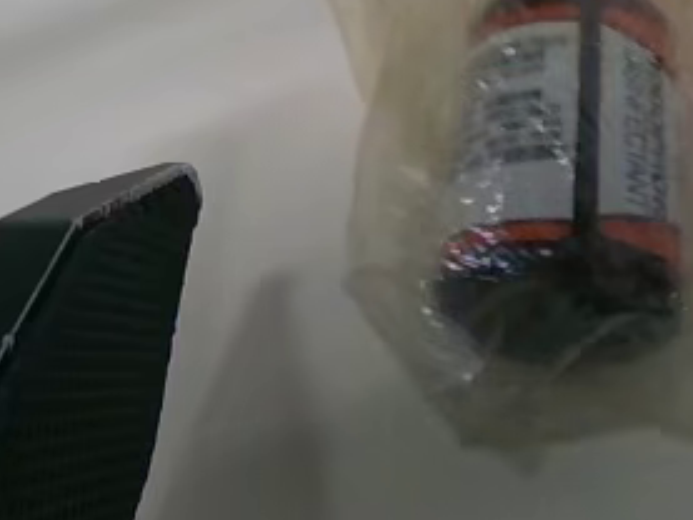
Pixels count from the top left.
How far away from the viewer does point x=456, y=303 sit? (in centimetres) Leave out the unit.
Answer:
9.6
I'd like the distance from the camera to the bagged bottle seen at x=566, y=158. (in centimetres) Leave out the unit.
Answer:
9.3
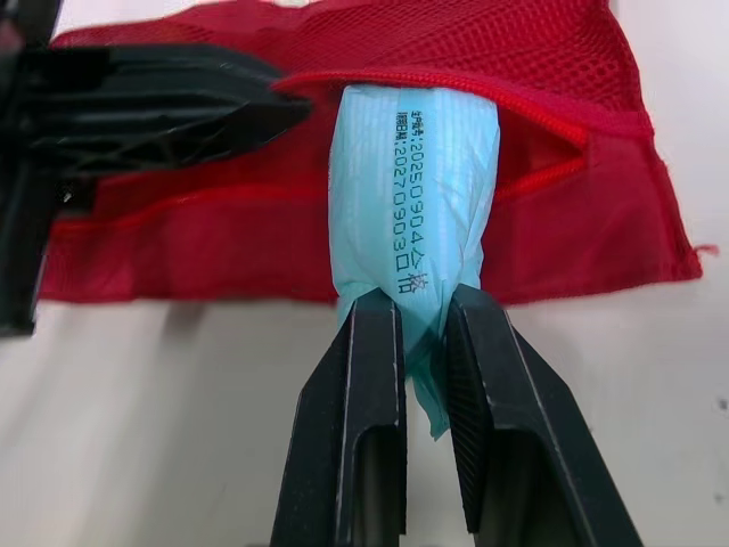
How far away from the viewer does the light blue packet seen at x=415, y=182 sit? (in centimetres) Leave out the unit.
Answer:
9.0
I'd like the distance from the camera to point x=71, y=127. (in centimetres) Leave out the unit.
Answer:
12.1
